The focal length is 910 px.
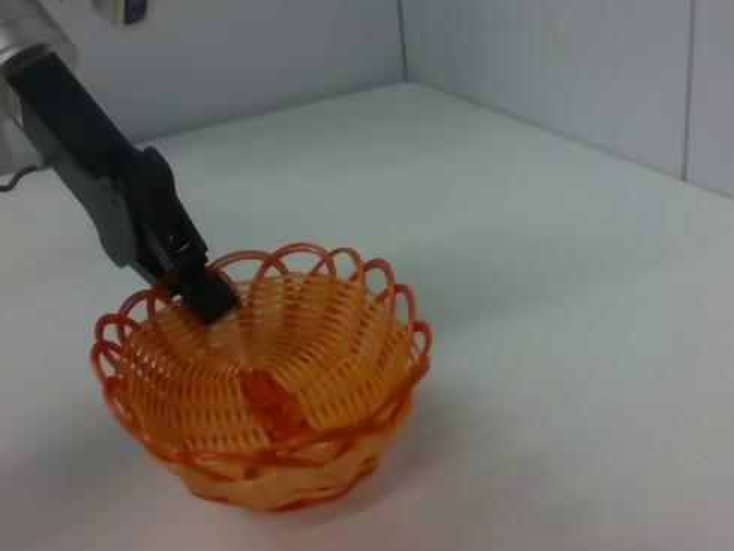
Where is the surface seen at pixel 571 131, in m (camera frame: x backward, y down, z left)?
(-0.702, -0.111, -0.157)

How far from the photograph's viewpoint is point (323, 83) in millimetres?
899

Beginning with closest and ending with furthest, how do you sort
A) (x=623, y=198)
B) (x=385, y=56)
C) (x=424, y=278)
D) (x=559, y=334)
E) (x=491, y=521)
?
(x=491, y=521) → (x=559, y=334) → (x=424, y=278) → (x=623, y=198) → (x=385, y=56)

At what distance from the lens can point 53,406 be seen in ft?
1.465

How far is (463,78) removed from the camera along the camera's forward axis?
831 mm

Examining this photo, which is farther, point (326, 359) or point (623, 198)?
point (623, 198)

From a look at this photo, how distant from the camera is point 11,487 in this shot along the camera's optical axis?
39.2 centimetres

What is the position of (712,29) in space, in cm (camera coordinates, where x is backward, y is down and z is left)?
(-54.7, -14.7, -20.6)

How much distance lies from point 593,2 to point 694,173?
0.142 m

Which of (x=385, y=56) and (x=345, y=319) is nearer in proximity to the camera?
(x=345, y=319)

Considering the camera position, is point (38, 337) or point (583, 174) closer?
point (38, 337)

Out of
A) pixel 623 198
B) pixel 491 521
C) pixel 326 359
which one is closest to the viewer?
pixel 491 521

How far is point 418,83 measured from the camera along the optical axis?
2.988 ft

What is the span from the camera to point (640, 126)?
63.0cm

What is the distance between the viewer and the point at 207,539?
0.349 meters

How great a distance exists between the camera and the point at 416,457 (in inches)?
14.92

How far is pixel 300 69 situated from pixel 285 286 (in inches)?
20.12

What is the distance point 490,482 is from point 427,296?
16.1 cm

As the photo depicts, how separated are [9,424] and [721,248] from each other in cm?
38.7

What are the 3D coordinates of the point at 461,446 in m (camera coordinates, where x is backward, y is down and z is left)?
(-0.382, 0.072, -0.039)

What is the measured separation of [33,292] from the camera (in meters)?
0.566

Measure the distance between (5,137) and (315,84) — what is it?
292mm

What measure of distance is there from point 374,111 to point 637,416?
1.669 feet
